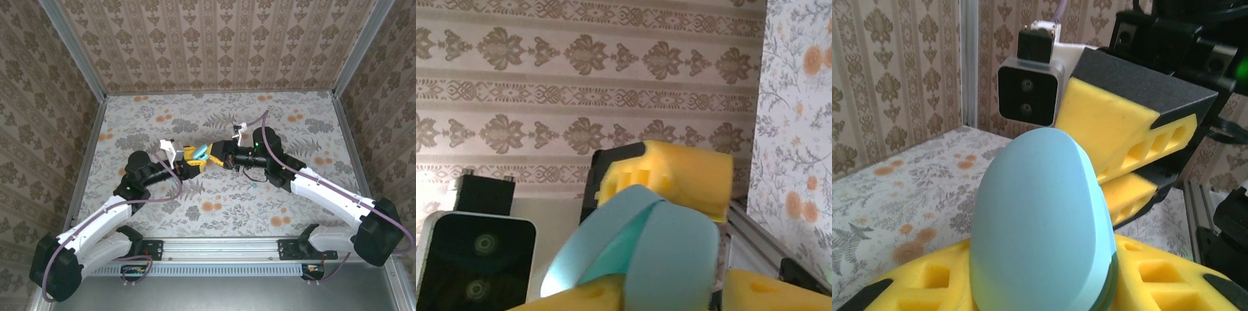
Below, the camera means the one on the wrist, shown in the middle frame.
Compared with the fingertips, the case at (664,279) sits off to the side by 0.3 cm to the left.
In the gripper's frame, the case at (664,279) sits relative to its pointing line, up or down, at 1.1 cm up.
